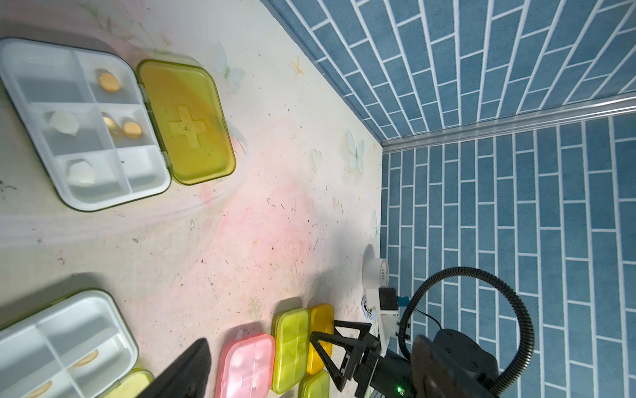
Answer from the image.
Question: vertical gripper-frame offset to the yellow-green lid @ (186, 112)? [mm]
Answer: In the gripper's frame, the yellow-green lid @ (186, 112) sits relative to its pointing line, up or down, at 72 millimetres up.

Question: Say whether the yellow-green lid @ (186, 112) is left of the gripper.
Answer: Yes.

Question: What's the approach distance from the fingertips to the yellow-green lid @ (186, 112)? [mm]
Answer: The fingertips would draw even with the yellow-green lid @ (186, 112) after a forward move of 172 millimetres.

